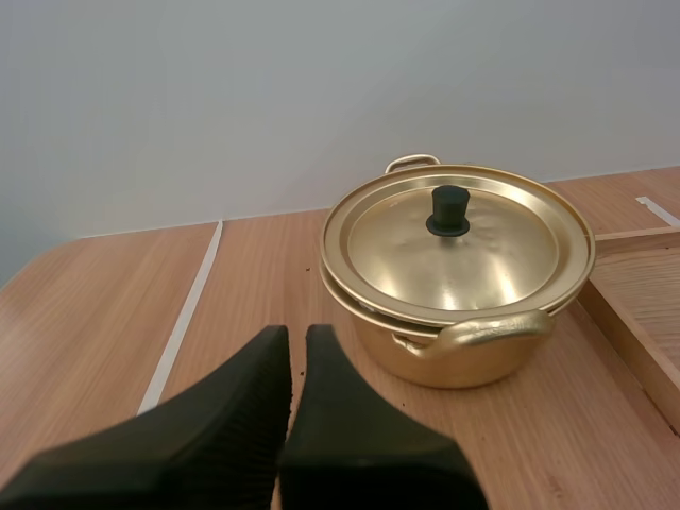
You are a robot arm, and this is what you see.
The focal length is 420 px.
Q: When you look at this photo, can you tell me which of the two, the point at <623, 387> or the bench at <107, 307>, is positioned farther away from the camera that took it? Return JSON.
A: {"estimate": "bench at <107, 307>"}
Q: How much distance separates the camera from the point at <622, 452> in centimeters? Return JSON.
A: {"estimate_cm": 21.9}
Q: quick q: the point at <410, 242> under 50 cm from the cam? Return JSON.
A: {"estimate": true}
